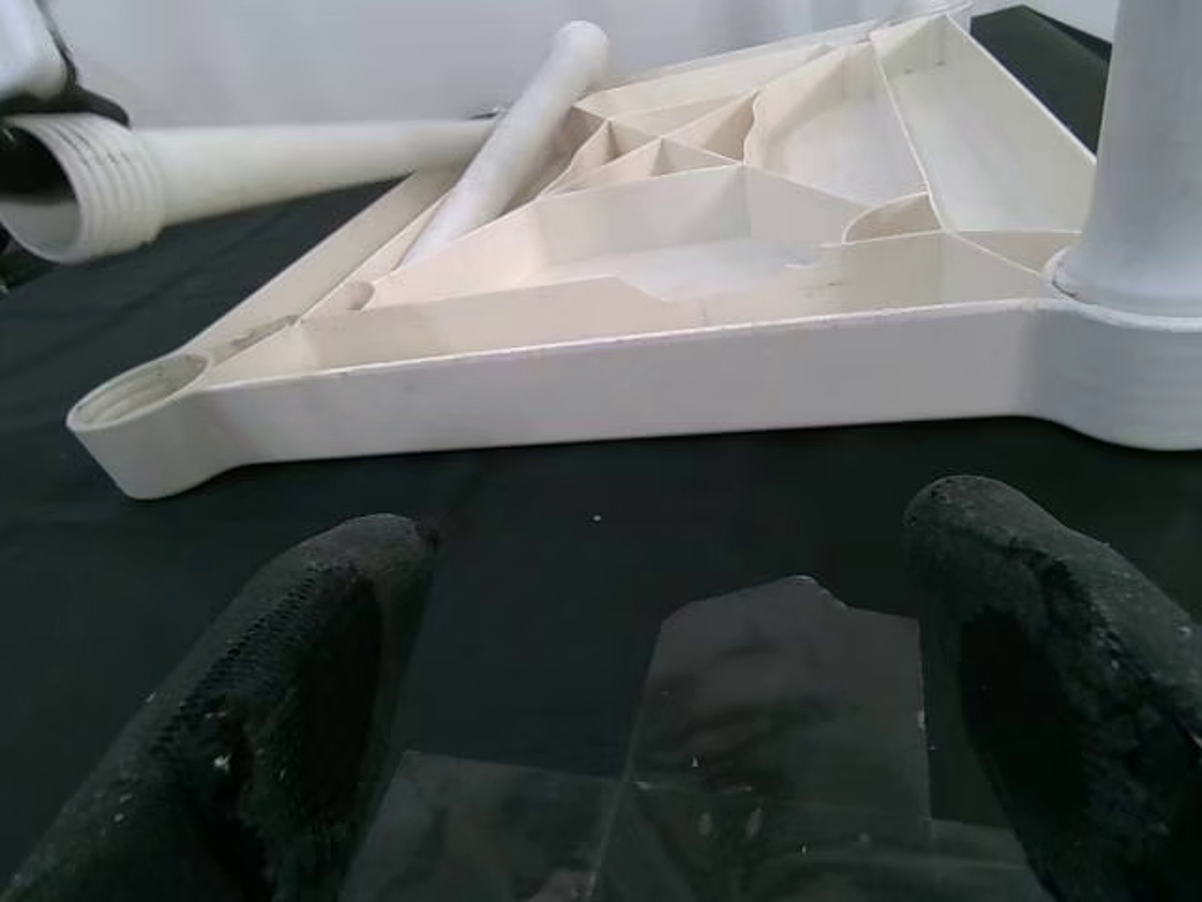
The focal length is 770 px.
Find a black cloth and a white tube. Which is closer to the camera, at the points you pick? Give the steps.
Black cloth: at (577, 544), depth ≈ 19.9 cm
White tube: at (515, 160), depth ≈ 39.4 cm
Comparison: 19.9 < 39.4
Closer: black cloth
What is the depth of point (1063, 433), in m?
0.180
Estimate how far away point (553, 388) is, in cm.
21.4
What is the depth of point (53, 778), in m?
0.183
